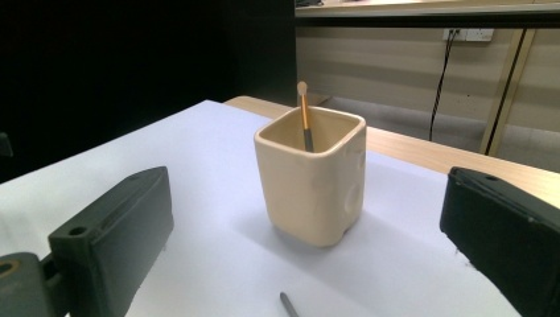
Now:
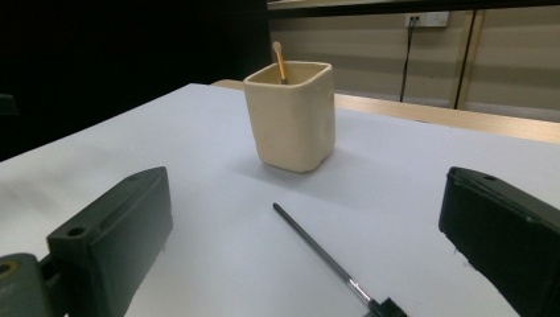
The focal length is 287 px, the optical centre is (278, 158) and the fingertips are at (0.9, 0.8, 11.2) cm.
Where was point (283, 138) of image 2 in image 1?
[298, 208]
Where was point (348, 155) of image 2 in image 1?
[375, 222]
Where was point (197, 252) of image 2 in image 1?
out of view
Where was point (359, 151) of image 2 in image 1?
[388, 216]
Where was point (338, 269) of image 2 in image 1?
out of view
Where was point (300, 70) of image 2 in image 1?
[327, 120]
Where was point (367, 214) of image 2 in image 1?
out of view
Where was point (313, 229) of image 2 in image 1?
out of view
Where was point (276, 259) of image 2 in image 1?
out of view
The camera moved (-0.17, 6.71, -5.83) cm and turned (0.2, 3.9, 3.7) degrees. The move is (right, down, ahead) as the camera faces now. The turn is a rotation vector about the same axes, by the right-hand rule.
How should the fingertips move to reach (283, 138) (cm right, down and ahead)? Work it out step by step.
Match in image 1: (298, 208)
Lens distortion: small
Corrected for the turn = (298, 208) rotated by (-0.2, -3.9, -3.7) degrees = (282, 208)
Shift in y = 208 - 138 = 70 px
Pixels from centre = 208 - 158 = 50 px
Depth = (focal length × move down - pixels from centre × move ahead) / shift = (287 × 6.71 - 50 × (-5.83)) / 70 = (1925.77 - (-291.5)) / 70 = 2217.27 / 70 = 31.7 cm
Right of the camera = (x - centre x) × depth / focal length = (283 - 278) × 31.7 / 287 = 0.6 cm
Down from the camera = (y - centre y) × depth / focal length = (138 - 158) × 31.7 / 287 = -2.2 cm
Offset = (right, down, depth) - fingertips = (0.6, -2.2, 31.7) - (0.9, 0.8, 11.2) = (-0.3, -3.0, 20.5) cm
Between the fingers? no
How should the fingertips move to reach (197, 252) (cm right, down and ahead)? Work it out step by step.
Match in image 1: out of view, so can't triangulate
Depth by eye ≈ 26.1 cm
Right of the camera = (x - centre x) × depth / focal length = (197 - 278) × 26.1 / 287 = -7.4 cm
Down from the camera = (y - centre y) × depth / focal length = (252 - 158) × 26.1 / 287 = 8.5 cm
Offset = (right, down, depth) - fingertips = (-7.4, 8.5, 26.1) - (0.9, 0.8, 11.2) = (-8.3, 7.7, 14.9) cm
Between the fingers? no
